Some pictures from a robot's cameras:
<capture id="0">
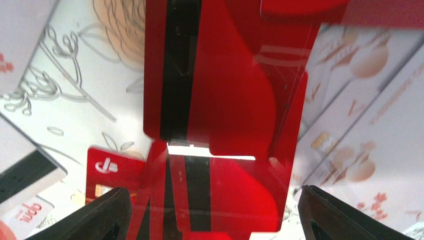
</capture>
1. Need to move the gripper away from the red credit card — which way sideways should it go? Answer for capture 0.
right
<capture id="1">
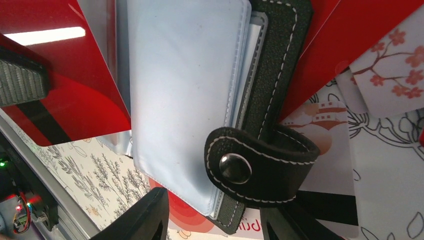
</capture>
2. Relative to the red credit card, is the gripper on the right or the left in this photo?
left
